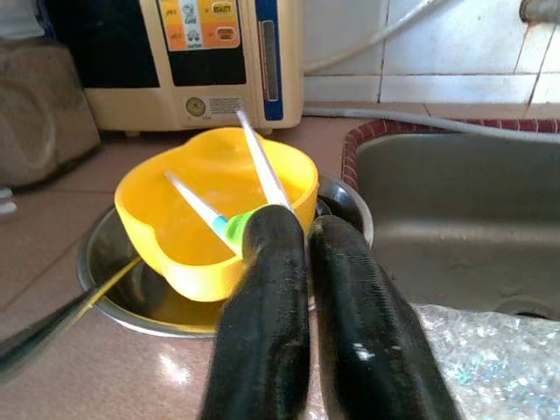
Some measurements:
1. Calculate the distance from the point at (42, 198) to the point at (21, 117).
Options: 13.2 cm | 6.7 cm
6.7 cm
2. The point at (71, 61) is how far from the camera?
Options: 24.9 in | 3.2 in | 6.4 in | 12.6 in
12.6 in
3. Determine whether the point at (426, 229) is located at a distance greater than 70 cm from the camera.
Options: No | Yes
No
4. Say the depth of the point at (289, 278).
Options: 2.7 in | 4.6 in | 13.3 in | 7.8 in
2.7 in
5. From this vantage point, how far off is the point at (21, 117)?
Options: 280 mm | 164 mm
280 mm
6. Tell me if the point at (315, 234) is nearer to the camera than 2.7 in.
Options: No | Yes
No
